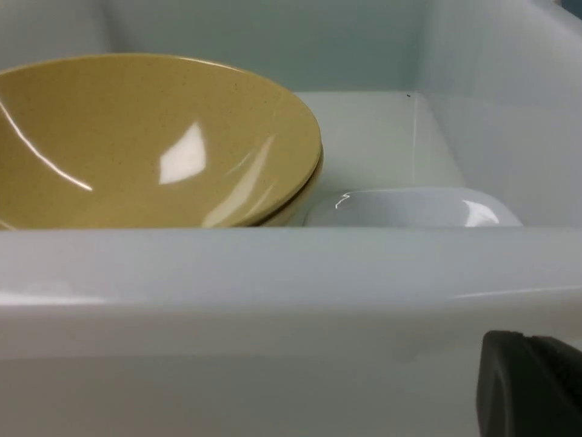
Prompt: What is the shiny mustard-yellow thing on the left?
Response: It is a glossy bowl.

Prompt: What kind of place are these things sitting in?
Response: They are sitting inside a glossy white bin or basin with raised sides.

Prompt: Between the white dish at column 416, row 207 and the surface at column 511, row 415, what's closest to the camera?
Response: surface at column 511, row 415

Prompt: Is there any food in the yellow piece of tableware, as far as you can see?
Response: No, the part that can be seen looks empty.

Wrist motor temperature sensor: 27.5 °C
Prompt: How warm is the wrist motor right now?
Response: The wrist motor is at 27.5 °C.

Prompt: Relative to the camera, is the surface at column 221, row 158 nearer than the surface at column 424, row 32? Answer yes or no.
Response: Yes.

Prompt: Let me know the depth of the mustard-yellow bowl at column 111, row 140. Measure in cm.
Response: 37.7

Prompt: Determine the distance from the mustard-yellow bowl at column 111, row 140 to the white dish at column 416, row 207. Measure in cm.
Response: 20.7

